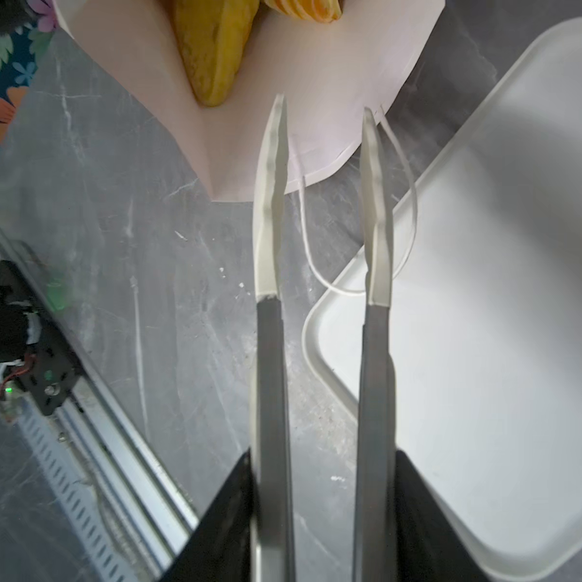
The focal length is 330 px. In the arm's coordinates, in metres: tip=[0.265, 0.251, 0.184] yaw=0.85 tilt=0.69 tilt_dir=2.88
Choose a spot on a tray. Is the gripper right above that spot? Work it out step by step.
Tray: pixel (541, 353)
Going straight down, the gripper lands at: (318, 467)
Error right in the image ≈ 0.098 m
Error up in the image ≈ 0.022 m
Image right, in the arm's axes = (cos(yaw), sin(yaw)) = (cos(0.85), sin(0.85)) = (0.660, 0.751)
Image up, in the arm's axes = (-sin(yaw), cos(yaw)) = (-0.751, 0.660)
Move = error right × image right + error up × image up = 0.098 × (0.660, 0.751) + 0.022 × (-0.751, 0.660) = (0.048, 0.088) m
New position = tip + move = (0.265, 0.251) + (0.048, 0.088) = (0.313, 0.339) m
Length of the move = √(0.048² + 0.088²) = 0.100 m
Lined up (within 0.02 m)? 0.100 ≥ 0.02, so no
